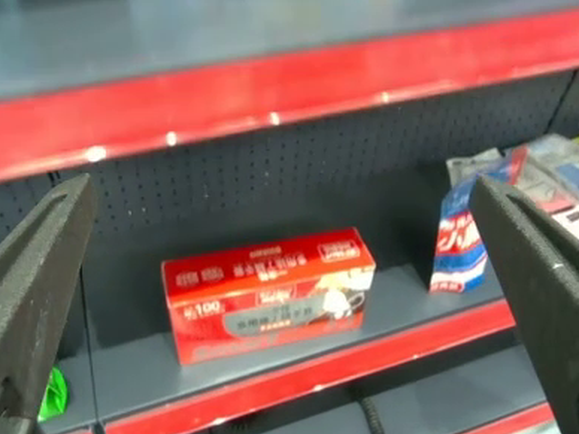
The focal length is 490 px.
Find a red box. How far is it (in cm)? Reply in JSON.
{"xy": [269, 297], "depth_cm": 55.3}
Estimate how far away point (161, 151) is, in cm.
71.3
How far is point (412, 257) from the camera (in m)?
0.731
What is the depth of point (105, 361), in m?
0.620
